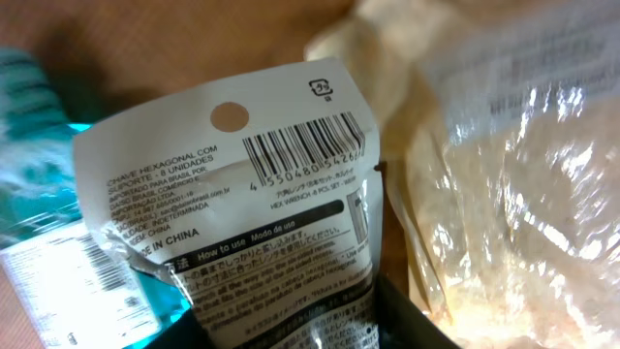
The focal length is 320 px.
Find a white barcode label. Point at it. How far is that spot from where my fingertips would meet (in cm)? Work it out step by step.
Where the fingertips would meet: at (306, 289), depth ≈ 9.5 cm
White barcode label: at (300, 146), depth ≈ 7.3 cm
Ahead = object depth - fingertip depth = 7.3 - 9.5 = -2.2 cm
Right of the fingertips ≈ -0.1 cm
Down from the fingertips ≈ -4.1 cm
Total distance = sqrt(ahead^2 + right^2 + down^2) = sqrt((-2.2)^2 + (-0.1)^2 + (-4.1)^2) = 4.7 cm
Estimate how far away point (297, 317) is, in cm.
7.2
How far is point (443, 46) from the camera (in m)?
0.13
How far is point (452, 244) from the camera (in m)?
0.14
